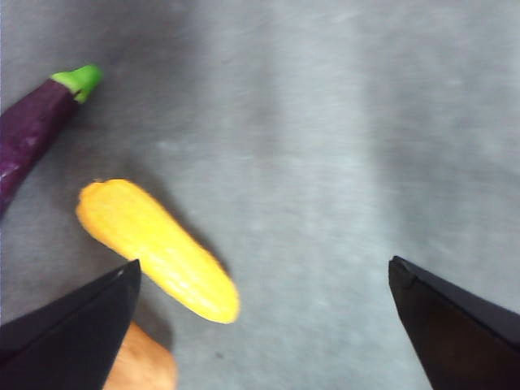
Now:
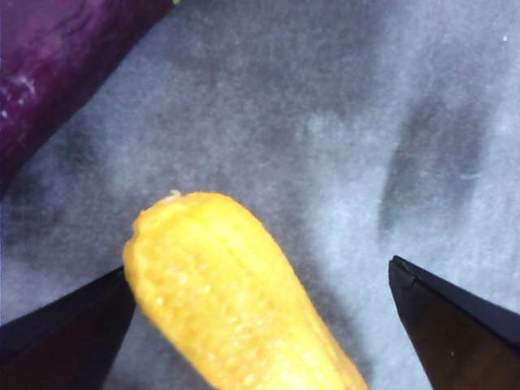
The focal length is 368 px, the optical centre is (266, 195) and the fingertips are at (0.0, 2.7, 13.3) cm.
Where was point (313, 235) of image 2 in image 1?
[175, 198]
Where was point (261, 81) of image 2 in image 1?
[129, 130]
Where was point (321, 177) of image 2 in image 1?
[171, 169]
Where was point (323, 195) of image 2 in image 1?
[174, 177]
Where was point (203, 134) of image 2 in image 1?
[105, 158]
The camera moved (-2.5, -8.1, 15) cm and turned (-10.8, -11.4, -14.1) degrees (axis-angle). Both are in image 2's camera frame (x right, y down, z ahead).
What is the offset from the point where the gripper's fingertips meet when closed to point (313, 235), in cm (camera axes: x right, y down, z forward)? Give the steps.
Match in image 1: (175, 198)
Lens distortion: small
Without the rotation = (175, 198) rotated by (10.8, 11.4, 14.1) degrees = (259, 116)
Shift in y = 116 − 235 = -119 px
Pixels from centre = 116 − 195 = -79 px
Depth = (focal length × move down − pixels from centre × move ahead) ÷ shift = (368 × (-8.1) − (-79) × 15) ÷ (-119) = (-2980.8 − (-1185)) ÷ (-119) = -1795.8 ÷ (-119) = 15.1 cm
Right of the camera = (x − centre x) × depth ÷ focal length = (313 − 266) × 15.1 ÷ 368 = 1.9 cm
Down from the camera = (y − centre y) × depth ÷ focal length = (235 − 195) × 15.1 ÷ 368 = 1.6 cm
Offset = (right, down, depth) − fingertips = (1.9, 1.6, 15.1) − (0.0, 2.7, 13.3) = (1.9, -1.1, 1.8) cm
Between the fingers? no
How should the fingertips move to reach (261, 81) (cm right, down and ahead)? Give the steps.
Match in image 1: (129, 130)
Lens distortion: small
Without the rotation = (129, 130) rotated by (10.8, 11.4, 14.1) degrees = (230, 37)
Shift in y = 37 − 81 = -44 px
Pixels from centre = 37 − 195 = -158 px
Depth = (focal length × move down − pixels from centre × move ahead) ÷ shift = (368 × (-8.1) − (-158) × 15) ÷ (-44) = (-2980.8 − (-2370)) ÷ (-44) = -610.8 ÷ (-44) = 13.9 cm
Right of the camera = (x − centre x) × depth ÷ focal length = (261 − 266) × 13.9 ÷ 368 = -0.2 cm
Down from the camera = (y − centre y) × depth ÷ focal length = (81 − 195) × 13.9 ÷ 368 = -4.3 cm
Offset = (right, down, depth) − fingertips = (-0.2, -4.3, 13.9) − (0.0, 2.7, 13.3) = (-0.2, -7.0, 0.6) cm
Between the fingers? no
